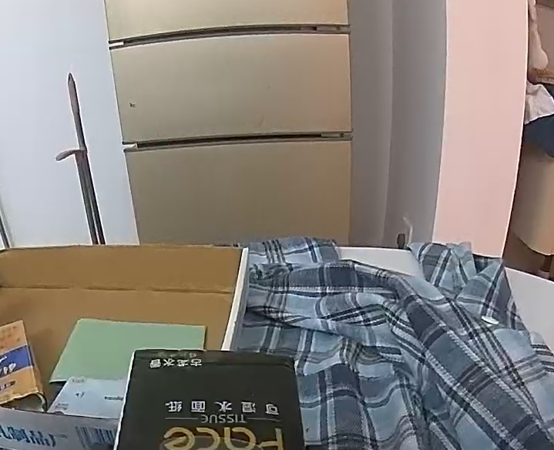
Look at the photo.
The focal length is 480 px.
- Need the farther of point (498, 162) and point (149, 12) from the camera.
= point (498, 162)
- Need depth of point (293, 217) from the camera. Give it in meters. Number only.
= 1.14
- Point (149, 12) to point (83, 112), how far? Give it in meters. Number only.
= 0.69
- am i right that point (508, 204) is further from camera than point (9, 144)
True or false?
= false
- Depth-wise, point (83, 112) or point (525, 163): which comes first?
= point (525, 163)
